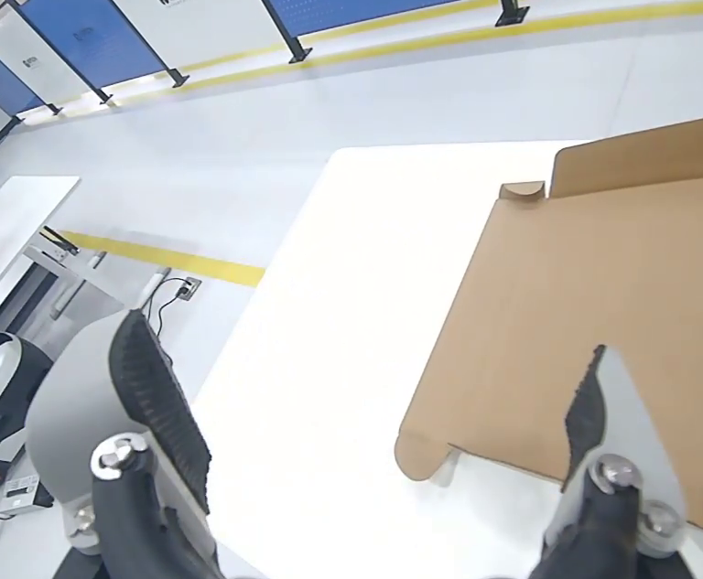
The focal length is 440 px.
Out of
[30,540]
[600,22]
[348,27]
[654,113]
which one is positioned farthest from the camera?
[348,27]

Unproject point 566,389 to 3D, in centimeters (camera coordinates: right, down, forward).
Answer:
(18.7, 8.6, 36.2)

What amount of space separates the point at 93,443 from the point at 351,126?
2.349m

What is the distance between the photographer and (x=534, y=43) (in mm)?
1983

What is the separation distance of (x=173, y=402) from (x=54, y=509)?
2.086 m

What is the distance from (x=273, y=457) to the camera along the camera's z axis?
501 mm

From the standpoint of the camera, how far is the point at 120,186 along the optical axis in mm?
3229

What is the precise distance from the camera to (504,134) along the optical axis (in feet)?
5.753

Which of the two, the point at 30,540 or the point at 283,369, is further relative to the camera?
the point at 30,540

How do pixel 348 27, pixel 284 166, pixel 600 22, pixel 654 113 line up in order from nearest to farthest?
pixel 654 113 < pixel 600 22 < pixel 284 166 < pixel 348 27

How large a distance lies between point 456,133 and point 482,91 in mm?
256

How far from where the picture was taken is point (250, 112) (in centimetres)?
289.8

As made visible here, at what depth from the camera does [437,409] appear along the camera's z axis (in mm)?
426

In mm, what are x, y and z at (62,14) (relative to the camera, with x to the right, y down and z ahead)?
(-2403, -2295, 3840)

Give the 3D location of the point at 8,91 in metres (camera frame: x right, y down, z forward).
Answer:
(-3.872, -2.236, 5.190)

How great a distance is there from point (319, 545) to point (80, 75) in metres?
5.420

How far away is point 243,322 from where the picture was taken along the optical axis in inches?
25.47

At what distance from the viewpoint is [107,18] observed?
12.086 feet

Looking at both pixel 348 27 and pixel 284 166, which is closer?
pixel 284 166

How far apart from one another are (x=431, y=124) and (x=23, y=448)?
2376 mm

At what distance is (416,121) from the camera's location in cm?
206.3

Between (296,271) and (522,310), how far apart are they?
13.22 inches

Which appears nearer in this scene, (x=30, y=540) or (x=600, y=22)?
(x=30, y=540)
